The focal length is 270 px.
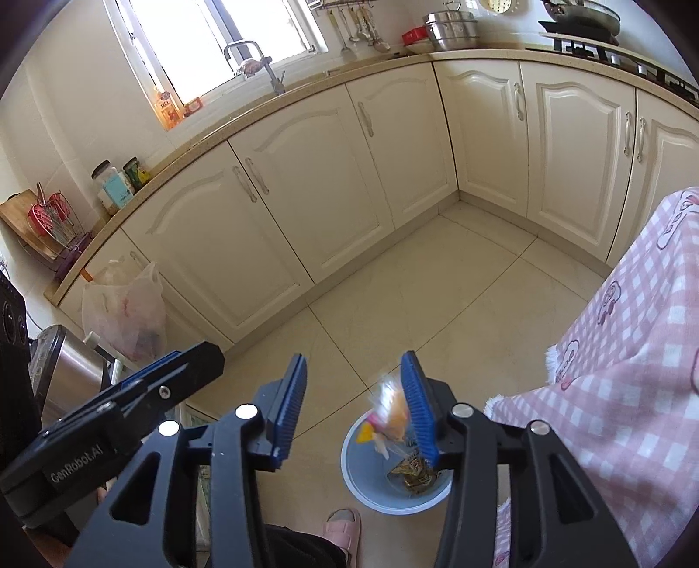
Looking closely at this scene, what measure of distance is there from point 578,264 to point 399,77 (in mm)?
1003

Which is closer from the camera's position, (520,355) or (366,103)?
(520,355)

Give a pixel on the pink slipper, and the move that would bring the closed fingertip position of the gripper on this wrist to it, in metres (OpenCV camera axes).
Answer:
[343, 524], offset (-0.023, 0.574, 0.384)

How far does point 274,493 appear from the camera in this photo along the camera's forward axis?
659 millimetres

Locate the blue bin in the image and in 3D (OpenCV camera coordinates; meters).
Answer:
[396,476], at (0.116, 0.487, 0.588)

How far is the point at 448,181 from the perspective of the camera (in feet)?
3.830

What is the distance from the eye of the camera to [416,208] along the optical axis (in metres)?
1.157

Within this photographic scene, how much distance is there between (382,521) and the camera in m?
0.526

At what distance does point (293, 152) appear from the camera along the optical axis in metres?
0.753

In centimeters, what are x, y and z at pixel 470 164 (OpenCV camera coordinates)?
(53.6, -58.2, 103.4)

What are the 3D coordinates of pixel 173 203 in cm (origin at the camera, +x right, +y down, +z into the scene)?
(-53.1, -26.6, 64.0)

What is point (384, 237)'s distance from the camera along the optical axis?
45.26 inches

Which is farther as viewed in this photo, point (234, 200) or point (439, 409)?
point (234, 200)

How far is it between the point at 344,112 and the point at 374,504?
1.053 m

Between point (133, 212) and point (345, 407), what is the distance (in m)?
0.897

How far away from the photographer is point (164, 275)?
737mm

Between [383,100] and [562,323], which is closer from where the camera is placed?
[562,323]

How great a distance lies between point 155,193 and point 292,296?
2.137 ft

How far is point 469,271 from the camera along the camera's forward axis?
0.974 m
